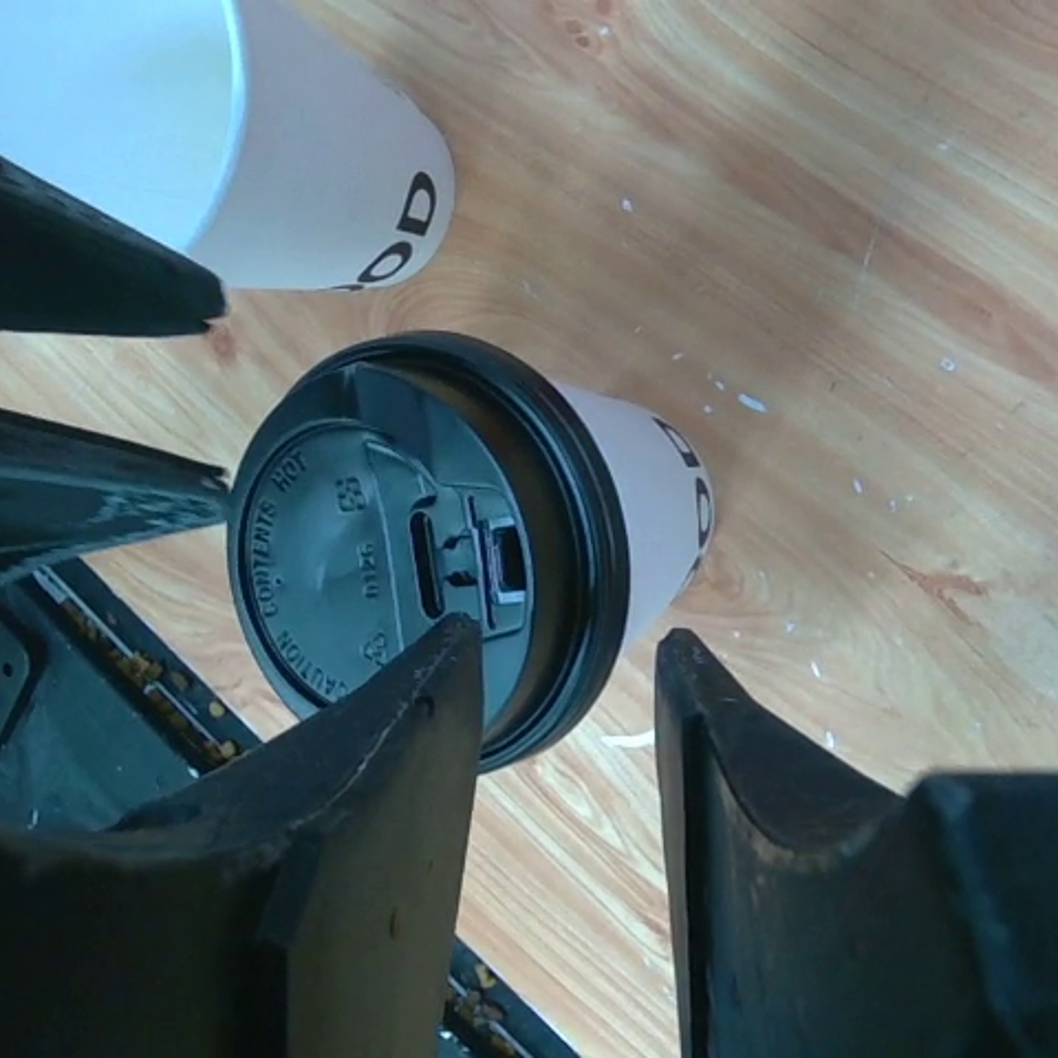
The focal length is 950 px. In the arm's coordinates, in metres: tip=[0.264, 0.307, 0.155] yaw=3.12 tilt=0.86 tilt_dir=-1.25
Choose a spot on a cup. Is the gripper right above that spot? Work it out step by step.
Cup: pixel (195, 111)
Spot straight below the gripper: (617, 614)
Offset right in the image ≈ -0.148 m
Offset up in the image ≈ 0.126 m
Image right, in the arm's axes = (cos(yaw), sin(yaw)) = (cos(3.12), sin(3.12)) = (-1.000, 0.022)
Image up, in the arm's axes = (-sin(yaw), cos(yaw)) = (-0.022, -1.000)
Move = offset right × image right + offset up × image up = -0.148 × (-1.000, 0.022) + 0.126 × (-0.022, -1.000) = (0.145, -0.129) m
New position = tip + move = (0.264, 0.307) + (0.145, -0.129) = (0.409, 0.178) m
Length of the move = √(0.145² + (-0.129)²) = 0.194 m
Lined up (within 0.02 m)? 0.194 ≥ 0.02, so no
